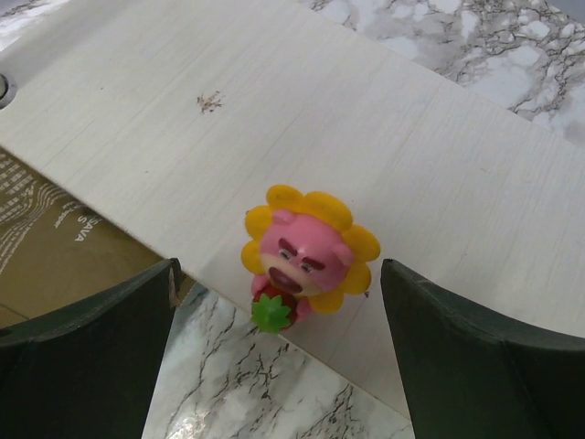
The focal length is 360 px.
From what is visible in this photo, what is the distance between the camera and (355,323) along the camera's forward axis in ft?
0.580

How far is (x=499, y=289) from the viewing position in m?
0.187

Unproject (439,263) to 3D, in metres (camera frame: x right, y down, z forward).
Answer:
(0.077, 0.021, 0.191)

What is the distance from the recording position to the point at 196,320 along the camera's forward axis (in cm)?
23.4

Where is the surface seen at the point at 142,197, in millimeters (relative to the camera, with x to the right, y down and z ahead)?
(-83, -15, 194)

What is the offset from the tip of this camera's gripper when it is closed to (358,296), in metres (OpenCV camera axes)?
(0.039, 0.018, 0.032)

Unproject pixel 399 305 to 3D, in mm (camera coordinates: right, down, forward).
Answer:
(37, 29, 126)

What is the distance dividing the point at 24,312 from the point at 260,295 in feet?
0.457

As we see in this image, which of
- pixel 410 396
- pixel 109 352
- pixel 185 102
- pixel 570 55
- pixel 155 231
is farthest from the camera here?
pixel 570 55

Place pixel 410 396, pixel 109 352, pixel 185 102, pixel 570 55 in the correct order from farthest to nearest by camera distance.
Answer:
pixel 570 55 > pixel 185 102 > pixel 410 396 > pixel 109 352

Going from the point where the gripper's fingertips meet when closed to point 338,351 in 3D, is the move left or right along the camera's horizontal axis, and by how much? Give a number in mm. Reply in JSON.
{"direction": "right", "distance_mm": 27}

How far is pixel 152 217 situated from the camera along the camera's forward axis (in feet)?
0.623

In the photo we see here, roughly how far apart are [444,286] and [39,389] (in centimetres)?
17.4

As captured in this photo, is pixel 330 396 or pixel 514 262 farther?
pixel 330 396

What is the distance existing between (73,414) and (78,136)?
17.4cm

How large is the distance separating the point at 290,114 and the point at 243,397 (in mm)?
176

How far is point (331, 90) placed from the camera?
229 millimetres

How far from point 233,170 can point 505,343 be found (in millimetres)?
165

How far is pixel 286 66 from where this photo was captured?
0.768 ft

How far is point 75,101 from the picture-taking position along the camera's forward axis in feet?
0.698

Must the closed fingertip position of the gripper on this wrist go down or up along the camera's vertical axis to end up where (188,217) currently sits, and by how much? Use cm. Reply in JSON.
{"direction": "up", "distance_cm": 2.2}

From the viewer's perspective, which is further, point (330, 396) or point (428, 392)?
point (330, 396)

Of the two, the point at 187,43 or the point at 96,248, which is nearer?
the point at 96,248

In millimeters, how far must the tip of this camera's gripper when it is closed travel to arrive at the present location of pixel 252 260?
13

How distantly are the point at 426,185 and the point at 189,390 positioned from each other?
0.189 m

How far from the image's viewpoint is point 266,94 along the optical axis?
0.736 feet

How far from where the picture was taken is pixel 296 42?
24.2cm
